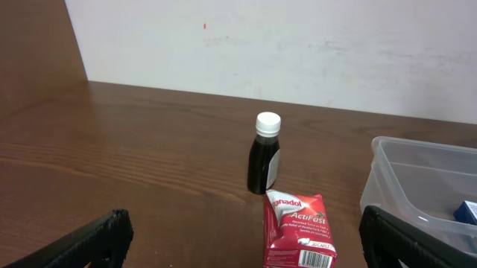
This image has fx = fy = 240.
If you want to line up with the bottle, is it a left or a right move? right
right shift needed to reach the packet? yes
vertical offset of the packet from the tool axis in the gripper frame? down 12.7 centimetres
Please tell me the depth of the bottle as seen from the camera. 31.1 centimetres
